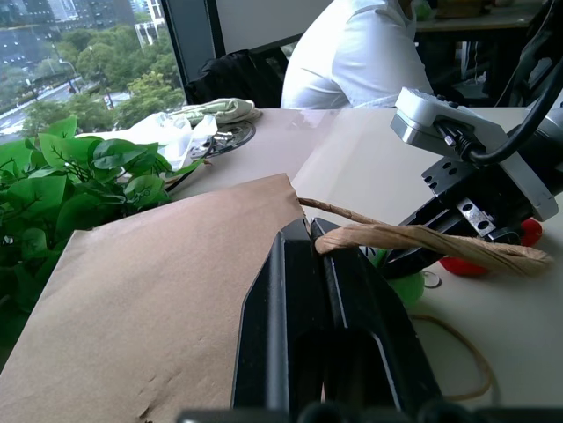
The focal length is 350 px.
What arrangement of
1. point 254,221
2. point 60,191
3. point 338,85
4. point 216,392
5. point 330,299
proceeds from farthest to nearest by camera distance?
1. point 338,85
2. point 60,191
3. point 254,221
4. point 216,392
5. point 330,299

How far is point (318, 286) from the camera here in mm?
64

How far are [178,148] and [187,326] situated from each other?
1.403 ft

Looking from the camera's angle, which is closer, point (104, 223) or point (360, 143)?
point (104, 223)

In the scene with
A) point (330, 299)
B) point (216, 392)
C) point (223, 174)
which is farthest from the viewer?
point (223, 174)

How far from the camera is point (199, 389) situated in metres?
0.113

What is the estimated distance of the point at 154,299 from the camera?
14.9cm

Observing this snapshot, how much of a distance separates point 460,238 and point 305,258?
3.5 centimetres

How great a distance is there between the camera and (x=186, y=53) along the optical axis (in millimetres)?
842

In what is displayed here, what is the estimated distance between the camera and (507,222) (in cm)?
18.8

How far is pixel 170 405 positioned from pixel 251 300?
0.231 ft

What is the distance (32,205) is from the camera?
1.013 ft

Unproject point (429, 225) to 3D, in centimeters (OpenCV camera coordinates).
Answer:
(9.1, 0.7, 21.2)

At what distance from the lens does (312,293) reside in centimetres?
6.3

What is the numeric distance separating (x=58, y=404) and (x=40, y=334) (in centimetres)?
4.2

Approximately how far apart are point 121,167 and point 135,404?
320 mm

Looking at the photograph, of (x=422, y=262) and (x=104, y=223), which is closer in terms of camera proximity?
(x=422, y=262)

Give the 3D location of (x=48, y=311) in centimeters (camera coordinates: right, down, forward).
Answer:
(-10.9, 4.6, 16.1)

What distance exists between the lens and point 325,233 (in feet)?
0.253

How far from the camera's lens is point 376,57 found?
709mm

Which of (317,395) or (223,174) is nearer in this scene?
(317,395)

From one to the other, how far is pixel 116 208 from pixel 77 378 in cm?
26.6

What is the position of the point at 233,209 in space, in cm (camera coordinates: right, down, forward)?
(-2.5, -0.2, 18.2)
